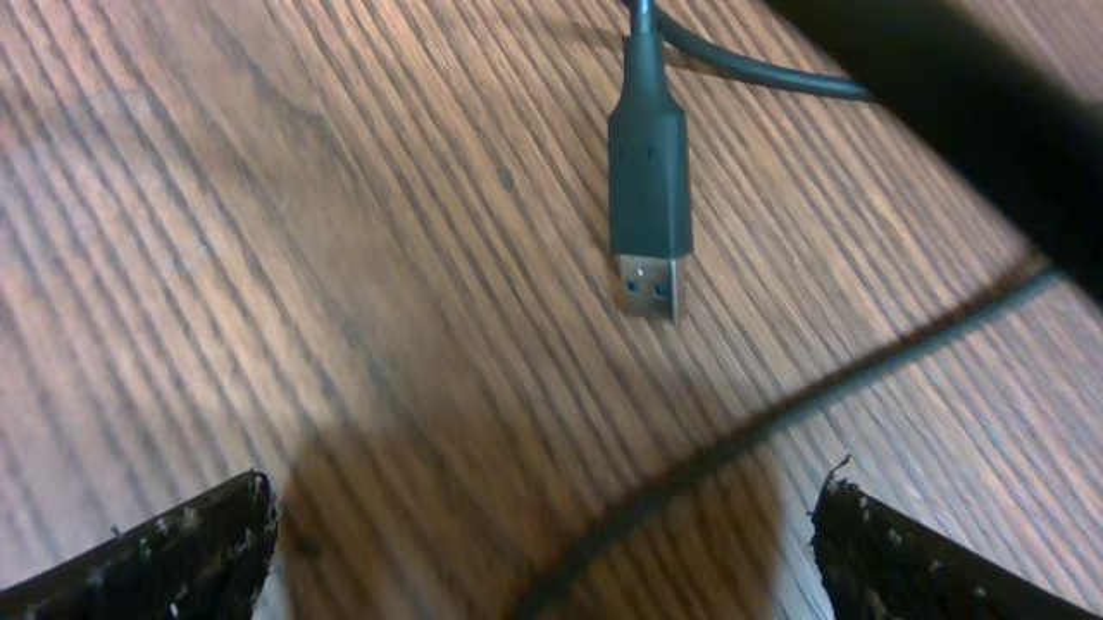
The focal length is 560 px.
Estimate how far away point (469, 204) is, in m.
0.116
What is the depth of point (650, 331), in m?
0.114
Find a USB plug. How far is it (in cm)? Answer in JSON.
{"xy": [648, 152], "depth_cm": 10.5}
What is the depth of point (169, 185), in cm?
11.2
